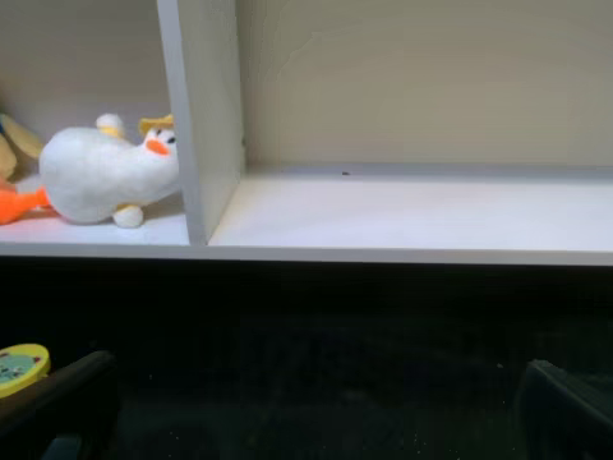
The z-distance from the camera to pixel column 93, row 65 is 41.3 centimetres.
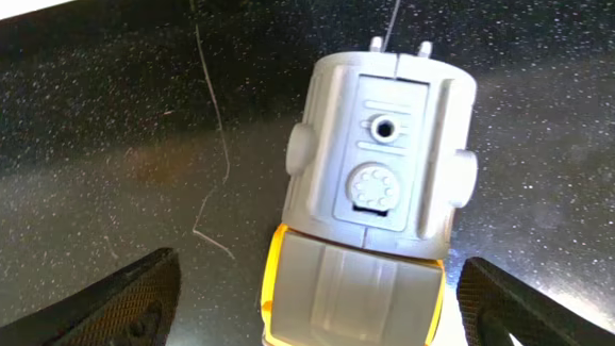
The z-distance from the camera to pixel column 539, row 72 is 14.8 centimetres.
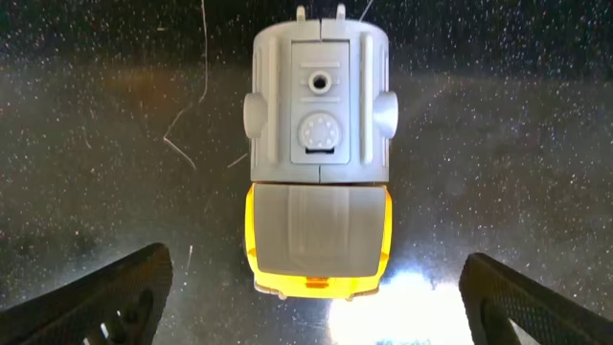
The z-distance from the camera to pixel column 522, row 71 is 15.8 centimetres.
